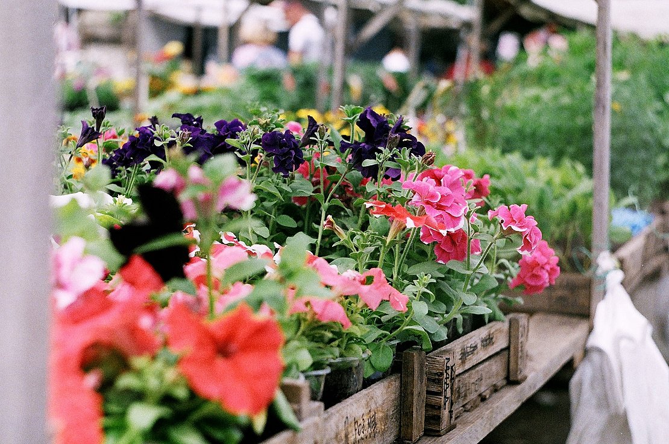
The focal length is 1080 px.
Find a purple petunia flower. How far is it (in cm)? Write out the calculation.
Position in the image: (378, 143)
Opposite edges: (341, 150), (414, 137)
Size in the image = sqrt((414 - 341)^2 + (150 - 137)^2) = 74 px
Actual size ≈ 10.3 cm
Distance from the camera = focal length * actual size / size in the image = 1080 * 10.3 / 74 = 150.3 cm
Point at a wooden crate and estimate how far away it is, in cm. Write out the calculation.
Position in the image: (473, 370)
Opposite edges: (425, 419), (528, 318)
Size in the image = sqrt((528 - 425)^2 + (419 - 318)^2) = 144 px
Actual size ≈ 20.1 cm
Distance from the camera = focal length * actual size / size in the image = 1080 * 20.1 / 144 = 150.8 cm
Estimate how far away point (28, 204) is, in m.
0.93
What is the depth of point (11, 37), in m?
0.92
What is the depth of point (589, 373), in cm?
174.3
